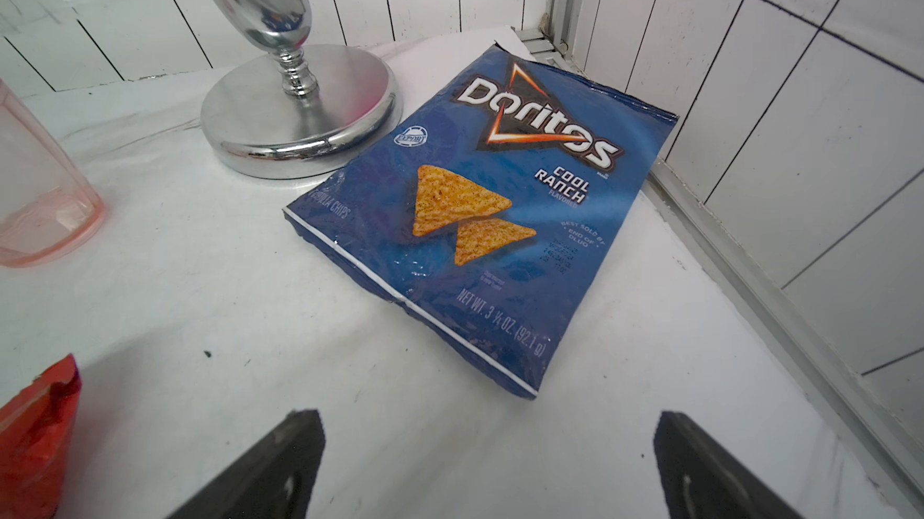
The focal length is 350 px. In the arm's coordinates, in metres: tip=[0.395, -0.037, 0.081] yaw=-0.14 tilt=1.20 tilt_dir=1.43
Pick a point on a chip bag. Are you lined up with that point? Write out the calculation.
Chip bag: pixel (469, 218)
Spot straight below the gripper: (493, 479)
Offset right in the image: about -0.016 m
Offset up in the image: about 0.119 m
Image right, in the arm's axes = (cos(yaw), sin(yaw)) = (cos(-0.14), sin(-0.14)) = (0.990, -0.140)
Image up, in the arm's axes = (-sin(yaw), cos(yaw)) = (0.140, 0.990)
Move = offset right * image right + offset up * image up = -0.016 * (0.990, -0.140) + 0.119 * (0.140, 0.990) = (0.001, 0.120) m
Target = tip + move = (0.395, -0.037) + (0.001, 0.120) = (0.396, 0.083) m
Distance to move = sqrt(0.001^2 + 0.120^2) = 0.120 m
Lined up (within 0.02 m)? 0.120 >= 0.02, so no
